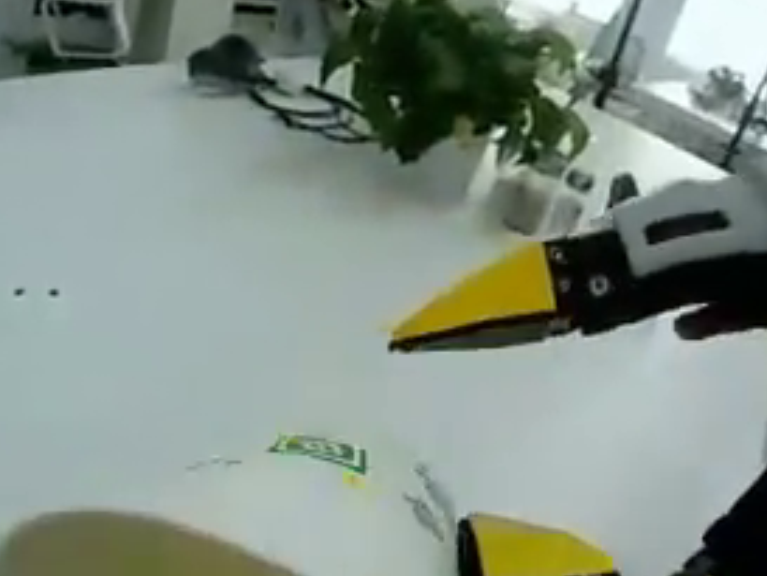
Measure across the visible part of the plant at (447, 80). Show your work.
Actual span ≈ 38.3 cm
Opposite edges: (343, 31), (584, 146)
Span in the image = √((584 − 343)² + (146 − 31)²) = 267 px
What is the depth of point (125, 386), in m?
0.391
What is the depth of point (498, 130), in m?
0.833
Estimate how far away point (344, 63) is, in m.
0.755
